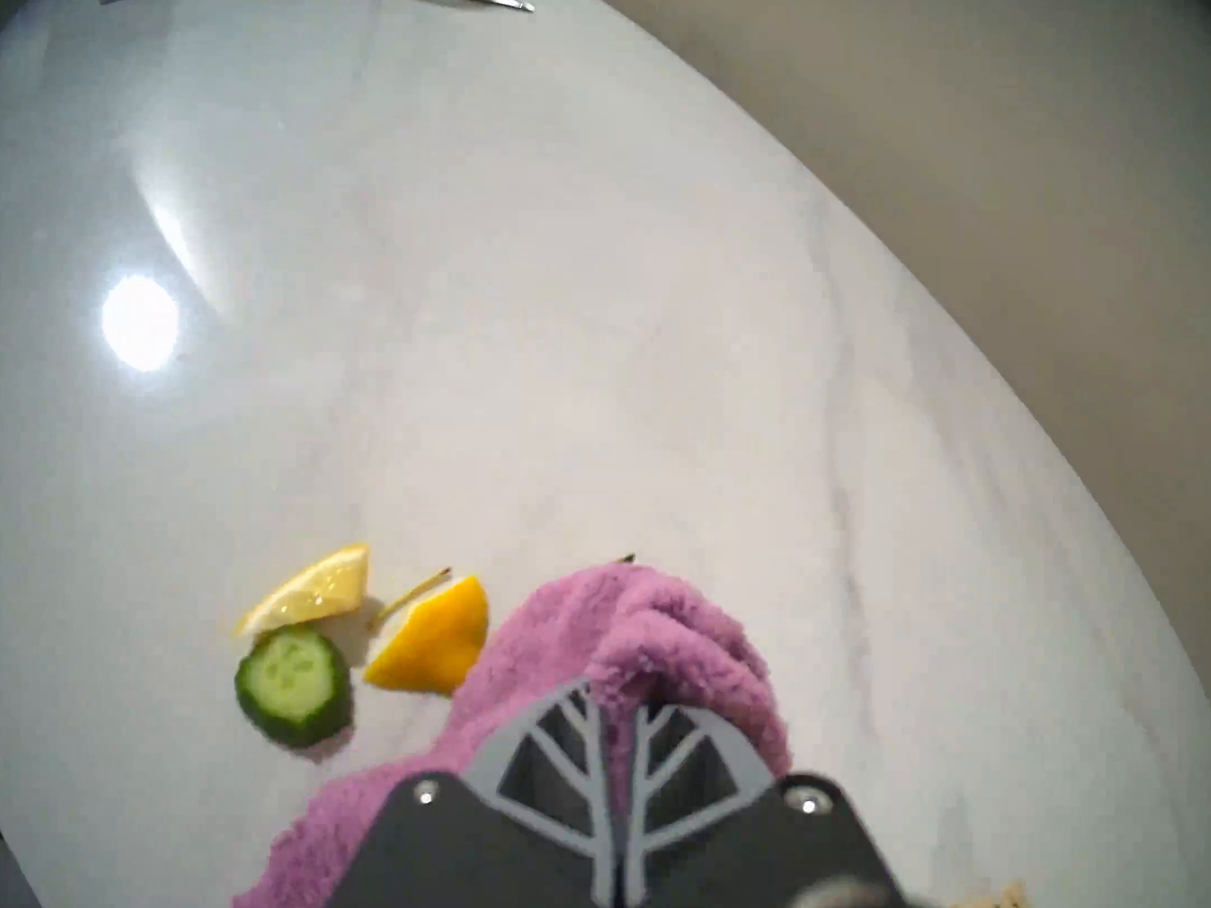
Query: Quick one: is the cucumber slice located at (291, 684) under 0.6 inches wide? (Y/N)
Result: N
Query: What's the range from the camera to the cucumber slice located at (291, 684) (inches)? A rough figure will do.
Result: ~5 inches
